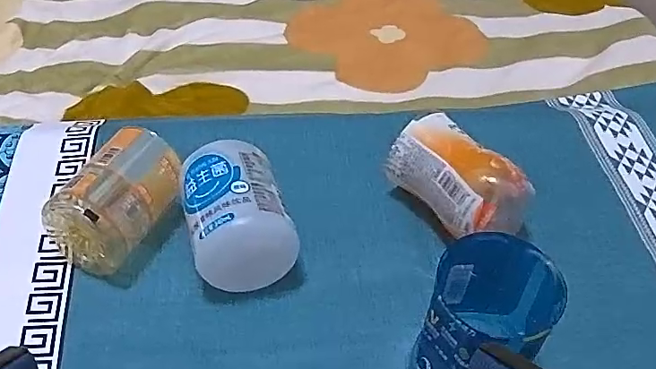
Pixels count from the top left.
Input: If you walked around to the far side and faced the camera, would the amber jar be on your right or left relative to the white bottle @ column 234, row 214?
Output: Right.
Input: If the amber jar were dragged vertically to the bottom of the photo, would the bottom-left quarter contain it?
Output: Yes.
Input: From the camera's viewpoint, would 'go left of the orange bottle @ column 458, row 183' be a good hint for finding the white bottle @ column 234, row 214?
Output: Yes.
